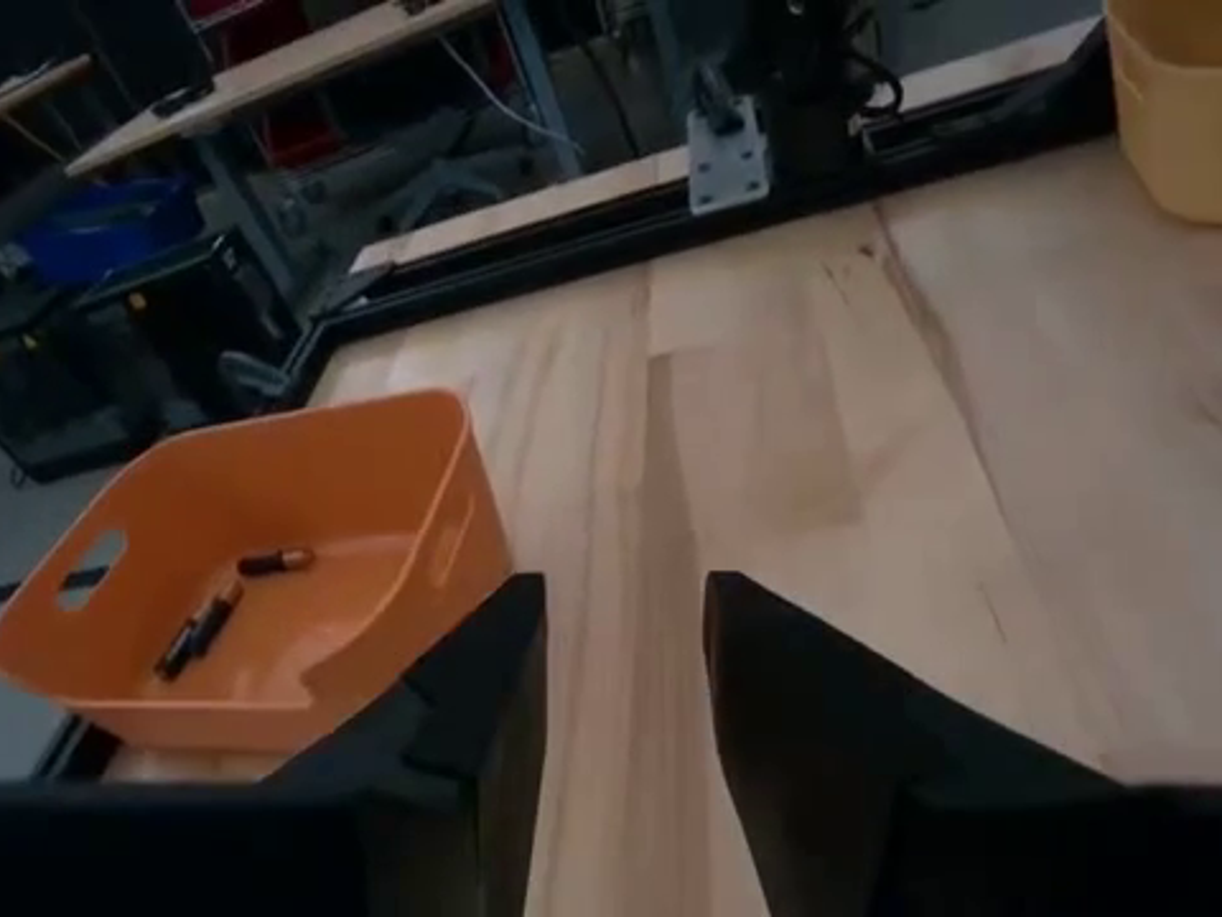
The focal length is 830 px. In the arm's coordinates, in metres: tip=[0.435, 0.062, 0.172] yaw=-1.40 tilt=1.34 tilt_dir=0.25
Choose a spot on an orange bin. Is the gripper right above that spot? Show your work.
Orange bin: at (347, 482)
Spot straight below the gripper: below the picture
Gap right in the picture ≈ -0.160 m
Gap up in the picture ≈ 0.262 m
Picture right, in the arm's axes = (cos(yaw), sin(yaw)) = (cos(-1.40), sin(-1.40)) = (0.170, -0.985)
Picture up, in the arm's axes = (-sin(yaw), cos(yaw)) = (0.985, 0.170)
Move = gap right × picture right + gap up × picture up = -0.160 × (0.170, -0.985) + 0.262 × (0.985, 0.170) = (0.231, 0.202) m
New position = tip + move = (0.435, 0.062) + (0.231, 0.202) = (0.666, 0.264) m
Distance to move = √(0.231² + 0.202²) = 0.307 m
Lined up (within 0.02 m)? 0.307 ≥ 0.02, so no
